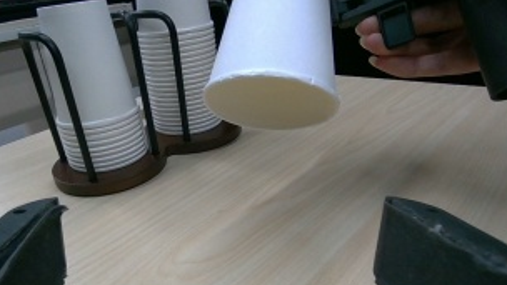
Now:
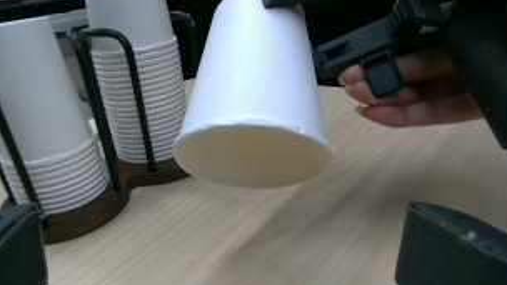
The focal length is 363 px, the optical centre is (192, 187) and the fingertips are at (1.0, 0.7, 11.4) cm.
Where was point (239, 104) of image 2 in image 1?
[261, 57]
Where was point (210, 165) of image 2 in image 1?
[236, 112]
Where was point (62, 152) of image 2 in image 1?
[112, 116]
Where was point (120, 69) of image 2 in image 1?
[164, 47]
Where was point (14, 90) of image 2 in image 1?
[76, 60]
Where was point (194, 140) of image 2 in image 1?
[222, 89]
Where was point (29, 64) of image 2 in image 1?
[89, 37]
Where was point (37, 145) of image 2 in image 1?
[91, 109]
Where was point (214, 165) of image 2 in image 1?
[239, 112]
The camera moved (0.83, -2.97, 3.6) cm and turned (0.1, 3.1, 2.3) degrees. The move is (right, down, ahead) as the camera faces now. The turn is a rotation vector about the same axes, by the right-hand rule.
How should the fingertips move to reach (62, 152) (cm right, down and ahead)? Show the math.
Match in image 1: (112, 116)
Lens distortion: small
Without the rotation = (112, 116) rotated by (-0.1, -3.1, -2.3) degrees = (88, 119)
Parallax in y = 119 - 152 = -33 px
Pixels from centre = 119 - 187 = -68 px
Depth = (focal length * move down - pixels from centre * move ahead) / parallax = (363 * (-2.97) - (-68) * 3.6) / (-33) = (-1078.11 - (-244.8)) / (-33) = -833.31 / (-33) = 25.3 cm
Right of the camera = (x - centre x) * depth / focal length = (62 - 192) * 25.3 / 363 = -9.1 cm
Down from the camera = (y - centre y) * depth / focal length = (152 - 187) * 25.3 / 363 = -2.4 cm
From the fingertips = (right, down, depth) - fingertips = (-9.1, -2.4, 25.3) - (1.0, 0.7, 11.4) = (-10.1, -3.1, 13.9) cm
Would closing now pinch that exact spot? no
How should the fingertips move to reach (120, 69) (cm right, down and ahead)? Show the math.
Match in image 1: (164, 47)
Lens distortion: small
Without the rotation = (164, 47) rotated by (-0.1, -3.1, -2.3) degrees = (139, 49)
Parallax in y = 49 - 69 = -20 px
Pixels from centre = 49 - 187 = -138 px
Depth = (focal length * move down - pixels from centre * move ahead) / parallax = (363 * (-2.97) - (-138) * 3.6) / (-20) = (-1078.11 - (-496.8)) / (-20) = -581.31 / (-20) = 29.1 cm
Right of the camera = (x - centre x) * depth / focal length = (120 - 192) * 29.1 / 363 = -5.8 cm
Down from the camera = (y - centre y) * depth / focal length = (69 - 187) * 29.1 / 363 = -9.5 cm
From the fingertips = (right, down, depth) - fingertips = (-5.8, -9.5, 29.1) - (1.0, 0.7, 11.4) = (-6.8, -10.2, 17.7) cm
Would closing now pinch that exact spot? no
